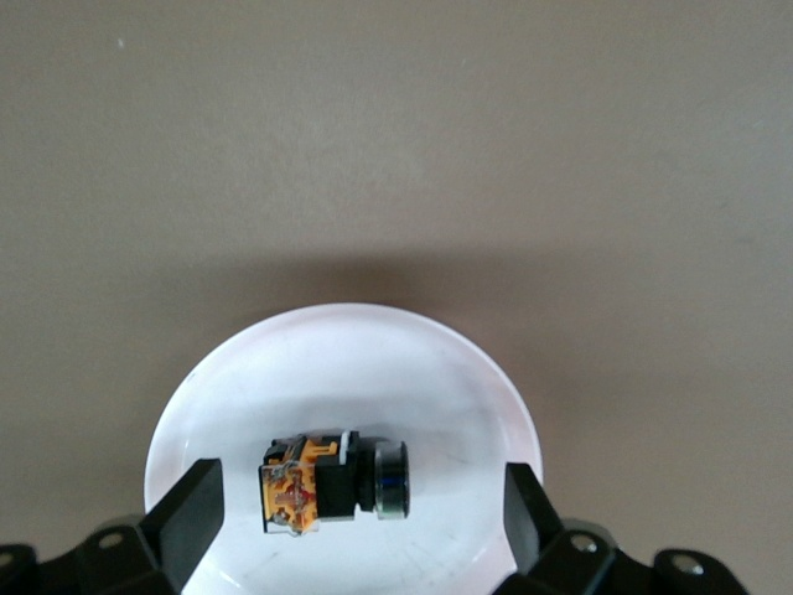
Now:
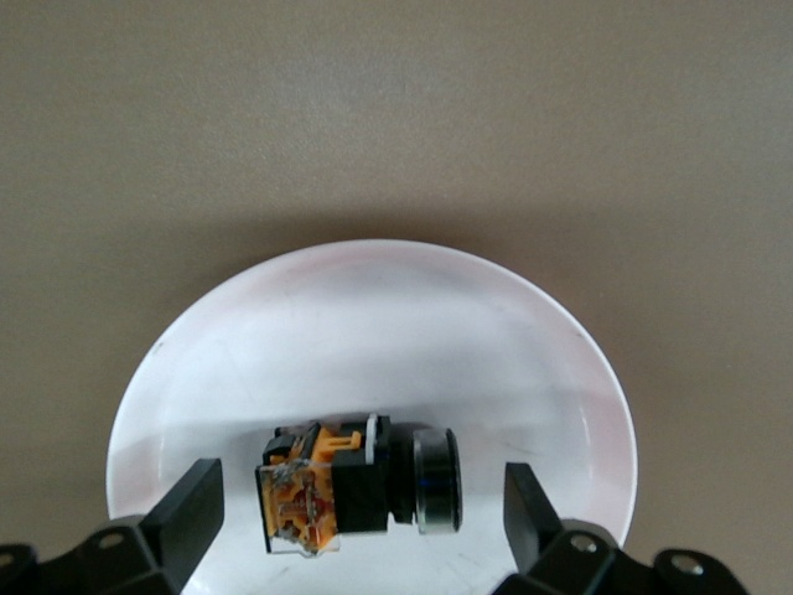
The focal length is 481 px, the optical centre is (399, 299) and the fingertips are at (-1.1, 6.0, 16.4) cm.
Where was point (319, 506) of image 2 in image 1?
[304, 496]
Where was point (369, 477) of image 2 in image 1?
[342, 475]
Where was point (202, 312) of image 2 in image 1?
[222, 352]
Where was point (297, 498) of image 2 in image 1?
[288, 490]
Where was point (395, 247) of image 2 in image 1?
[365, 309]
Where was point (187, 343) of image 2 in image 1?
[209, 375]
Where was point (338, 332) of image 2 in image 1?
[322, 367]
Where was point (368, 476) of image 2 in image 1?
[341, 474]
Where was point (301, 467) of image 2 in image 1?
[292, 467]
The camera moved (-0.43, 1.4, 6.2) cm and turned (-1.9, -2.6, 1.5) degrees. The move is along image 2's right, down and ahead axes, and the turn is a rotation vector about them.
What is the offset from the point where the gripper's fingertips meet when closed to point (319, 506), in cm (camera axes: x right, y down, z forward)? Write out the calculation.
Same point in image 1: (304, 496)
Lens distortion: small
With the camera's turn undone = (304, 496) rotated by (1.9, 2.6, -1.5) degrees = (332, 478)
Parallax in y = 478 - 506 = -28 px
Pixels from centre = 478 - 299 = 179 px
Depth = (focal length × move down - pixels from centre × move ahead) / parallax = (481 × 1.4 - 179 × 6.2) / (-28) = (673.4 - 1109.8) / (-28) = -436.4 / (-28) = 15.6 cm
Right of the camera = (x - centre x) × depth / focal length = (319 - 399) × 15.6 / 481 = -2.6 cm
Down from the camera = (y - centre y) × depth / focal length = (506 - 299) × 15.6 / 481 = 6.7 cm
From the fingertips = (right, down, depth) - fingertips = (-2.6, 6.7, 15.6) - (-1.1, 6.0, 16.4) = (-1.5, 0.7, -0.8) cm
Is that point where the fingertips would close? yes
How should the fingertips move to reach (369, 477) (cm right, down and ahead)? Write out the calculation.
Same point in image 1: (342, 475)
Lens distortion: small
With the camera's turn undone = (342, 475) rotated by (1.9, 2.6, -1.5) degrees = (369, 458)
Parallax in y = 458 - 477 = -19 px
Pixels from centre = 458 - 299 = 159 px
Depth = (focal length × move down - pixels from centre × move ahead) / parallax = (481 × 1.4 - 159 × 6.2) / (-19) = (673.4 - 985.8) / (-19) = -312.4 / (-19) = 16.4 cm
Right of the camera = (x - centre x) × depth / focal length = (369 - 399) × 16.4 / 481 = -1.0 cm
Down from the camera = (y - centre y) × depth / focal length = (477 - 299) × 16.4 / 481 = 6.1 cm
From the fingertips = (right, down, depth) - fingertips = (-1.0, 6.1, 16.4) - (-1.1, 6.0, 16.4) = (0.1, 0.1, 0.0) cm
Is that point where the fingertips would close? yes
